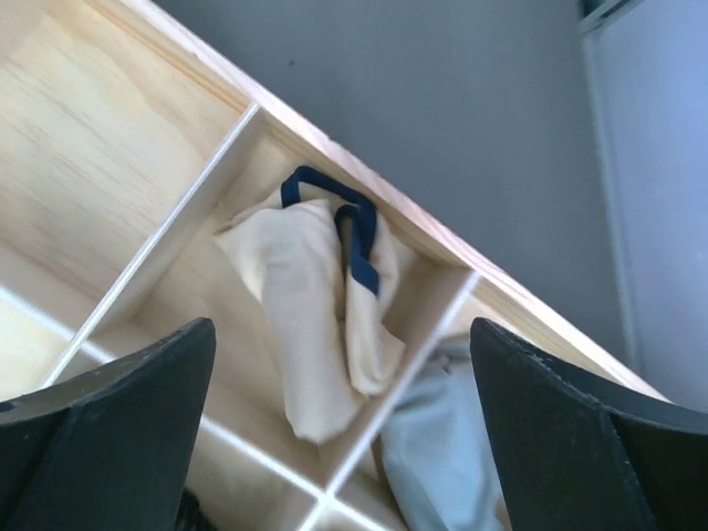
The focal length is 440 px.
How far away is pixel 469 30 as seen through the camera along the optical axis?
216 mm

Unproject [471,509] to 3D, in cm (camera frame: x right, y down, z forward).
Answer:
(4.8, 9.8, 17.5)

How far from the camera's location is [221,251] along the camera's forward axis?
0.646 ft

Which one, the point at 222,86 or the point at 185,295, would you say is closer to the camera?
the point at 222,86

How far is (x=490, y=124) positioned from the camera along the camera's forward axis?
22.1 cm

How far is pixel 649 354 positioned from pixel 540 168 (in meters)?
0.138

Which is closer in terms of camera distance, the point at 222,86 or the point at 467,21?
the point at 222,86

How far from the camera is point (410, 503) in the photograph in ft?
0.583

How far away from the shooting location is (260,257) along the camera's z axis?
0.567 ft

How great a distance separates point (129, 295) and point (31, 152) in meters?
0.081

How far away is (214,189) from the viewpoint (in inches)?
6.98

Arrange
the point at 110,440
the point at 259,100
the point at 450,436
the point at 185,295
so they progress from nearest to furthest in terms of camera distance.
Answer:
the point at 110,440 < the point at 259,100 < the point at 450,436 < the point at 185,295

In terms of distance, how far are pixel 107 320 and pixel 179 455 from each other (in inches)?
2.78

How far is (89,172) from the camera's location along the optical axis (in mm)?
188

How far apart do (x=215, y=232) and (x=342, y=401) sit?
0.091 meters

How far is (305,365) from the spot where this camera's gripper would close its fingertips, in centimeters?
2.8

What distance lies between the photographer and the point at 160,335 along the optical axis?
0.196m

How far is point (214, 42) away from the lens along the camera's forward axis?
0.200 metres

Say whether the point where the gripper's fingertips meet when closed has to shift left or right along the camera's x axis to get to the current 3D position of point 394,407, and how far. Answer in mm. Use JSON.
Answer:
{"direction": "right", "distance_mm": 21}

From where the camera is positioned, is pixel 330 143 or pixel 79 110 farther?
pixel 79 110

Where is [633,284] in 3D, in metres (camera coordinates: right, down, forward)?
(0.172, 0.010, 0.264)

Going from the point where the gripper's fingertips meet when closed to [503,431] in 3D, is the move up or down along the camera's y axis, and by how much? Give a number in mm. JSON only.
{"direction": "down", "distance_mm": 24}

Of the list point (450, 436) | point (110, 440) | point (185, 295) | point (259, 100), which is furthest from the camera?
point (185, 295)

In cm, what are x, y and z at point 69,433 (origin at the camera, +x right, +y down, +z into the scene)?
(-4.7, 2.7, 7.0)

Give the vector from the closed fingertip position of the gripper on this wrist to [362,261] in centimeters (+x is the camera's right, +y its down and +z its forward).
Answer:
(0.7, -2.3, 1.4)

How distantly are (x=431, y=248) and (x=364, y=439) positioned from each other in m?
0.083

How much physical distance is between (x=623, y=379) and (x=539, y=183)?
0.341 feet
